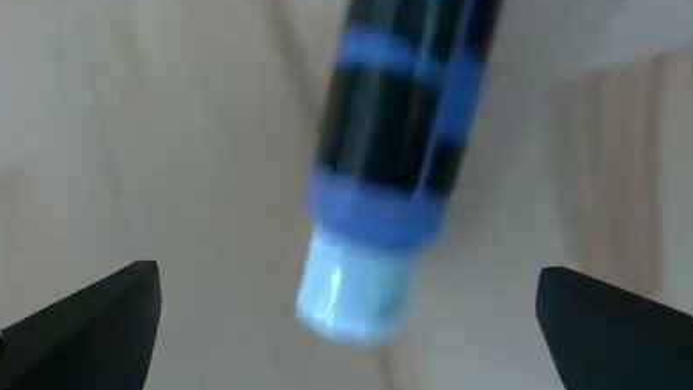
estimated depth of pixel <250, 245> (centimetres):
16
pixel <135, 236> observed depth (centimetres):
16
pixel <135, 236> / pixel <560, 18> distance (centimetres):
13
range to pixel <163, 178> (centimetres):
15
3D distance between pixel <250, 245> and pixel <438, 93> (centimetres):
7
camera depth of pixel <583, 15> (centimetres):
15
